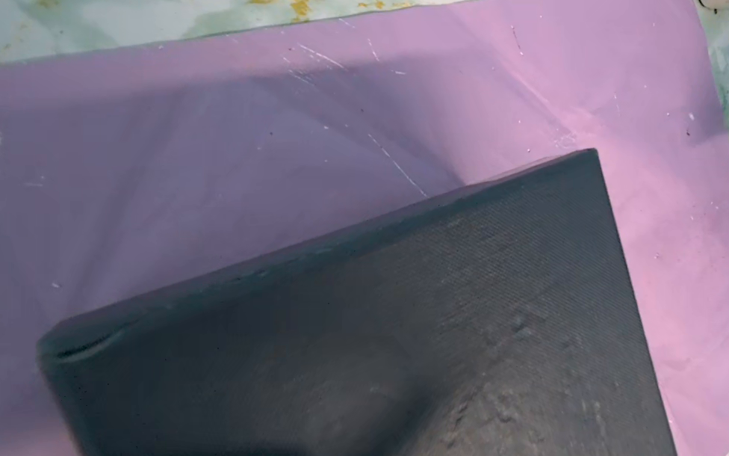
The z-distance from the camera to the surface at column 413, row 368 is 11.7 centimetres.
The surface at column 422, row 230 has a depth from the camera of 12.1 centimetres.
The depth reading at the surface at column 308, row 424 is 10.9 centimetres.
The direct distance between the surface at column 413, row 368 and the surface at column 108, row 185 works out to 10.5 centimetres.
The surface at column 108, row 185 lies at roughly 17.0 centimetres from the camera.
